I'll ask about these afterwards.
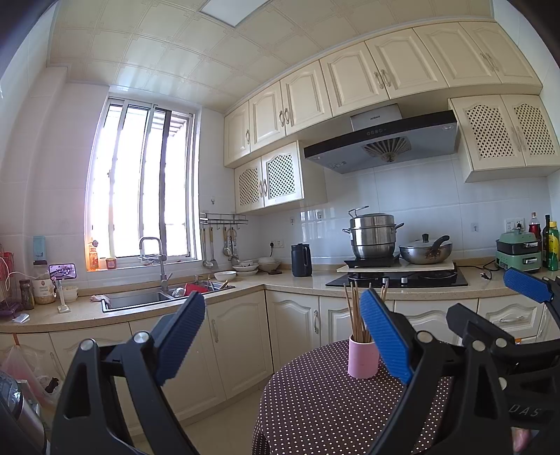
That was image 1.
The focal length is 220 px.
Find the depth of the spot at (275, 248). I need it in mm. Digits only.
2091
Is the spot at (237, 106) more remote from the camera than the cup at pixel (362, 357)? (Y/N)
Y
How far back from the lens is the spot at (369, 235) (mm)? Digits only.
1111
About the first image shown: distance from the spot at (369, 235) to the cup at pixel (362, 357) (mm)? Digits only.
797
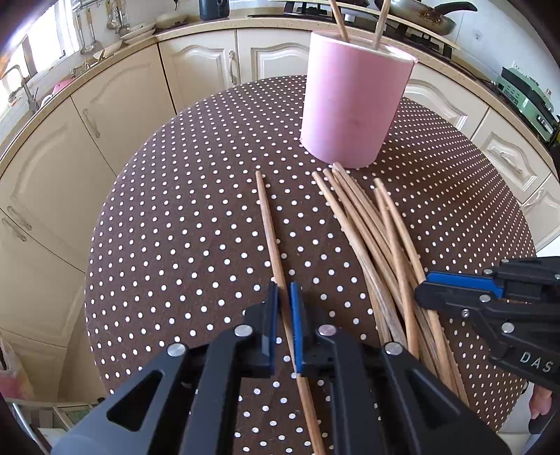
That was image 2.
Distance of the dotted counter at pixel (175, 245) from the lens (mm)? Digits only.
141
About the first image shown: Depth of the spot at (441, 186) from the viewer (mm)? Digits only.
1102
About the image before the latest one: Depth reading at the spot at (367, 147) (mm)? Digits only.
1132
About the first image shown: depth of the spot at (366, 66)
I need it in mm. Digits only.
950
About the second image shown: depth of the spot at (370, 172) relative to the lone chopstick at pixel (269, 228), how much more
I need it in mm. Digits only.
33
